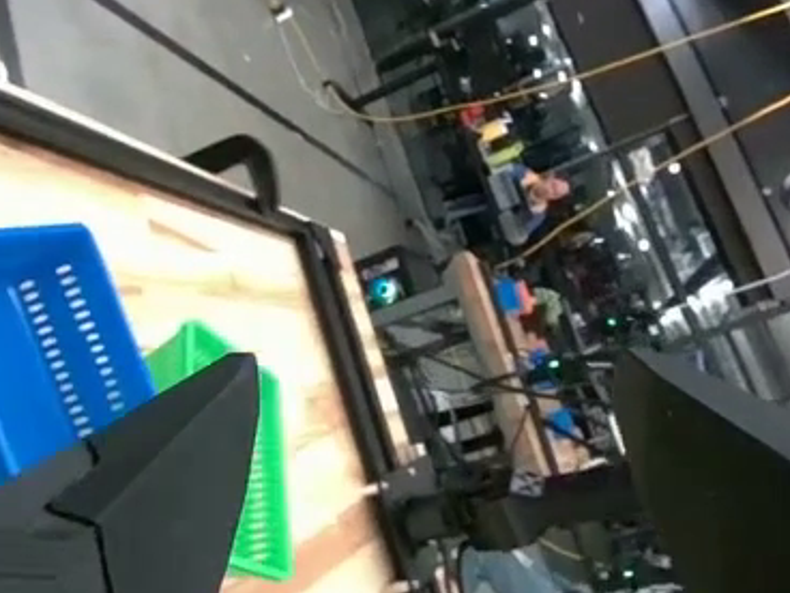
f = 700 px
the blue basket seen at (x=5, y=351) offset from the gripper tips along pointing direction: 244 mm.
the blue basket seen at (x=5, y=351) lateral side vs the fingertips: Left.
wrist cam up-down from the tool axis to the green basket seen at (x=262, y=551): Down 286 mm.
side shift to align with the green basket seen at (x=262, y=551): Left 84 mm.
